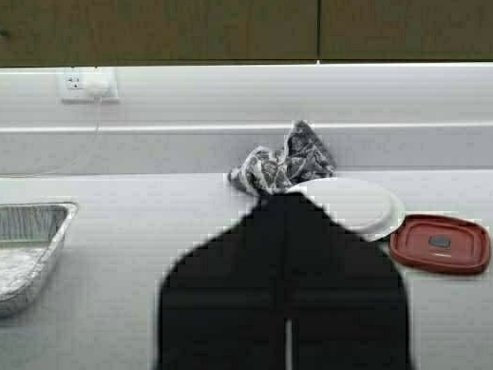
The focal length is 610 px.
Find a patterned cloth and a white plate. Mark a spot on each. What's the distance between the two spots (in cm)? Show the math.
Patterned cloth: at (268, 171), depth ≈ 114.3 cm
White plate: at (365, 207), depth ≈ 105.4 cm
Difference in the image plane ≈ 18.4 cm
Depth difference = 114.3 - 105.4 = 8.9 cm
Total distance = √(difference in the image plane² + depth difference²) = √(18.4² + 8.9²) = 20.4 cm
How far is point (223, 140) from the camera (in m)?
1.168
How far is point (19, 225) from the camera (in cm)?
99.3
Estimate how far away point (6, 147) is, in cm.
120.7
